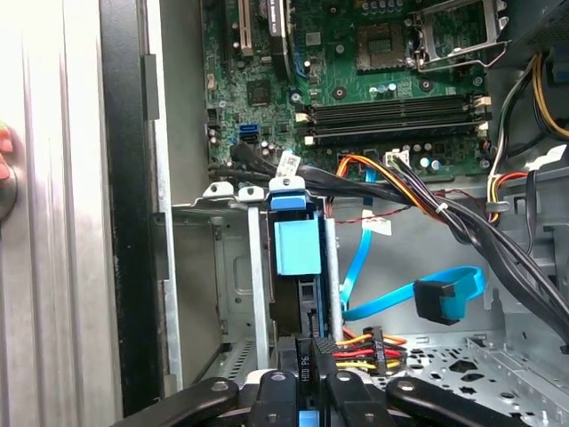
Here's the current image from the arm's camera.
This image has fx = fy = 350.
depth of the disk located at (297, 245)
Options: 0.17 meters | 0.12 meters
0.17 meters
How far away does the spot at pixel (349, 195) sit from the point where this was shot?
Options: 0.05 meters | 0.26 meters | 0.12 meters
0.26 meters
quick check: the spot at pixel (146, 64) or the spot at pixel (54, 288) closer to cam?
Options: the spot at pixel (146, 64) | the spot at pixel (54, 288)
the spot at pixel (146, 64)
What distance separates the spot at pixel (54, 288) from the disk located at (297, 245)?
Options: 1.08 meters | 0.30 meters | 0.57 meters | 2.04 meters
0.30 meters
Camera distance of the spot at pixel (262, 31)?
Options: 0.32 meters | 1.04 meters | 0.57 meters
0.32 meters
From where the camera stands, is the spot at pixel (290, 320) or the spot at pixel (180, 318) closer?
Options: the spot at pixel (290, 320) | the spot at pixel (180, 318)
the spot at pixel (290, 320)
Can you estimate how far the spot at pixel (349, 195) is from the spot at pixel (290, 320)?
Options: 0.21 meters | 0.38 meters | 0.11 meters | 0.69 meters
0.11 meters
